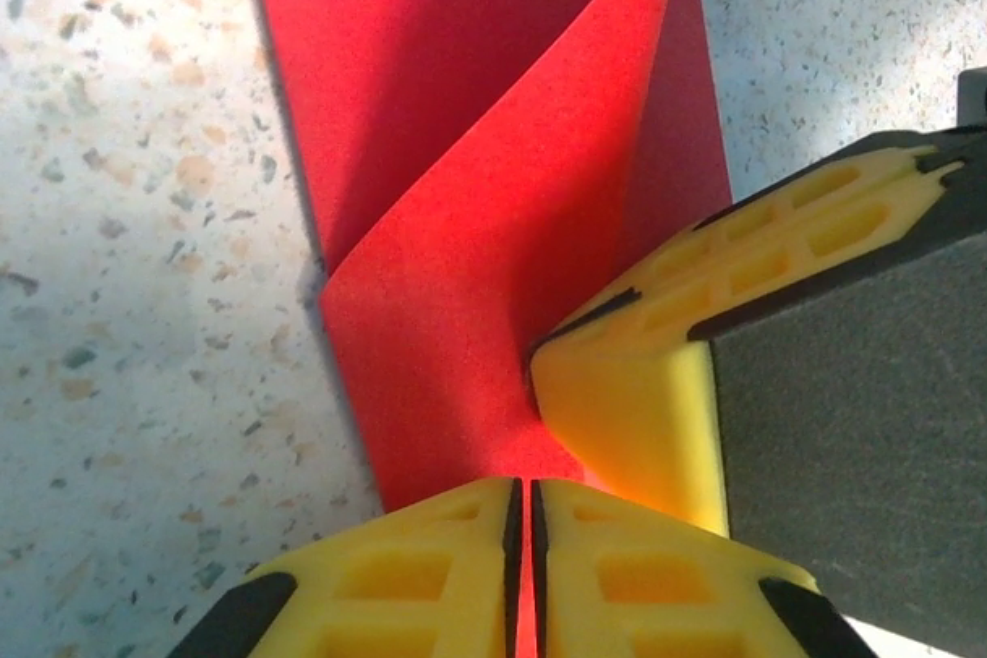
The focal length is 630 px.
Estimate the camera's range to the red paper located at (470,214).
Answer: Roughly 9.9 cm.
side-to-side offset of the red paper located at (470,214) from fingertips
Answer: Looks like 0.9 cm to the left.
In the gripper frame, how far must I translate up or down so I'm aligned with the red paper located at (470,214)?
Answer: 3.7 cm up in the tool frame.
